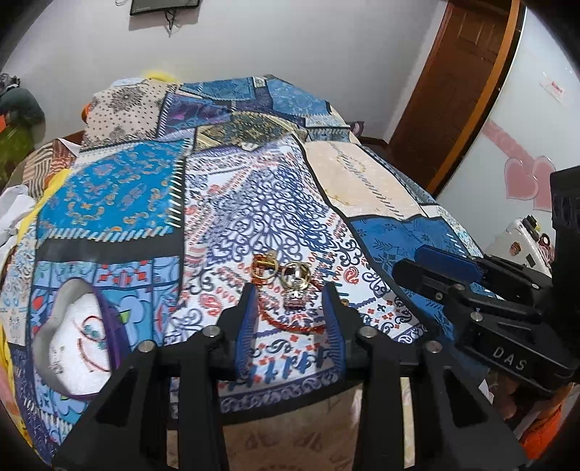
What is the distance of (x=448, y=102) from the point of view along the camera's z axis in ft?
3.890

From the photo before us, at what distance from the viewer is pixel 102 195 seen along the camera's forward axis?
0.204 metres

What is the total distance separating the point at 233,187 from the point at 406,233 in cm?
20.4

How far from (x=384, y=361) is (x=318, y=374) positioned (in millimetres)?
60

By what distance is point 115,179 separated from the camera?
0.223 meters

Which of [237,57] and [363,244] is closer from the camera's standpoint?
[363,244]

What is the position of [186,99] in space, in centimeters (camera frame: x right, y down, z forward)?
(-28.8, -37.2, 48.7)

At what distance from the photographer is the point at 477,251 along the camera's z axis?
263mm

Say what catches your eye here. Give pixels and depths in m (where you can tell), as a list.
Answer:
- patchwork bedspread (254, 203): 0.195 m
- jewelled ring (295, 297)
- bed (366, 181): 0.324 m
- heart-shaped jewelry box (78, 333)
- red corded bracelet (290, 322)

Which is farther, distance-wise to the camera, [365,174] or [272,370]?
[365,174]

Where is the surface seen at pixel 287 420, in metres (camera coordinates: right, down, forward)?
(-0.002, 0.094, 0.084)

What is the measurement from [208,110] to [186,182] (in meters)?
0.411

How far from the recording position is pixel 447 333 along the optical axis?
0.390ft

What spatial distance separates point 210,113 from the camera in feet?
1.754

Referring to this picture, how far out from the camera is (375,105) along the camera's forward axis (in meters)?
1.686

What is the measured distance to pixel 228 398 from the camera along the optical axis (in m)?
0.089

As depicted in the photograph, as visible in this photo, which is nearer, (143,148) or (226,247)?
(226,247)

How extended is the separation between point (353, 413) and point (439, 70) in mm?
2204
